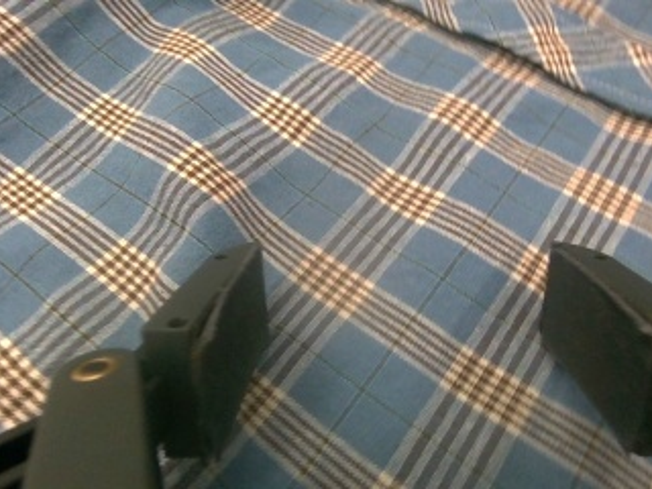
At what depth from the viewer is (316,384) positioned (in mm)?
123

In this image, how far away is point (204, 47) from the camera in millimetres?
180

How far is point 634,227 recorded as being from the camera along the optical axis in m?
0.135

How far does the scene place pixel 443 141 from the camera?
0.511 ft

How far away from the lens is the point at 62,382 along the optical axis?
67 mm

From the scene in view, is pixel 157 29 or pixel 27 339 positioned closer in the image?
pixel 27 339

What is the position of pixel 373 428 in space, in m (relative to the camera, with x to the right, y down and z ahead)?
(0.013, 0.049, 0.117)

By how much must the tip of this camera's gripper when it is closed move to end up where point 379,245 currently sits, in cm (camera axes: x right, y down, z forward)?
(-0.2, -0.7, 2.8)

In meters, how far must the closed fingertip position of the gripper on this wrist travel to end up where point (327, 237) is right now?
0.038

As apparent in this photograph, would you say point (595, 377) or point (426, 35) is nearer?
point (595, 377)

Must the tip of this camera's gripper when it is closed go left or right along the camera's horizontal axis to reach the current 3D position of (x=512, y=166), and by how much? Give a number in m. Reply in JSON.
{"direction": "right", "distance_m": 0.047}

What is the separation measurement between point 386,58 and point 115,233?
0.120 m

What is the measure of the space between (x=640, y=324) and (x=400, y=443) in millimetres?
71

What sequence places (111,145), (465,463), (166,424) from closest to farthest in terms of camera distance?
(166,424), (465,463), (111,145)

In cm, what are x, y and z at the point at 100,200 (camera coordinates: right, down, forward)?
(-7.4, -1.5, 15.2)

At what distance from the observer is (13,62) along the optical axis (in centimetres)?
17.0

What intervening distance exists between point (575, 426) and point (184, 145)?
14.3cm

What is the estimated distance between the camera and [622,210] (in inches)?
5.52

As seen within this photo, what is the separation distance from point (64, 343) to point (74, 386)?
0.239 feet

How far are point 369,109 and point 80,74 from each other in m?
0.112

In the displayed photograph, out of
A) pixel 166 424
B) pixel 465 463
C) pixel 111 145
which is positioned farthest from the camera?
pixel 111 145

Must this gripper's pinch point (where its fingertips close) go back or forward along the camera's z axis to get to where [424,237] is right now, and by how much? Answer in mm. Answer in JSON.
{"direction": "forward", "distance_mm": 27}

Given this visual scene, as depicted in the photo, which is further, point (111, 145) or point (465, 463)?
point (111, 145)

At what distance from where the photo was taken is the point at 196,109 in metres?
0.164

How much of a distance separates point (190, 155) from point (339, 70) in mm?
67

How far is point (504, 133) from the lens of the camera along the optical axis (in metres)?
0.157

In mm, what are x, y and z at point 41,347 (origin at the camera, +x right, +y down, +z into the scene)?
(-78, 28, 128)
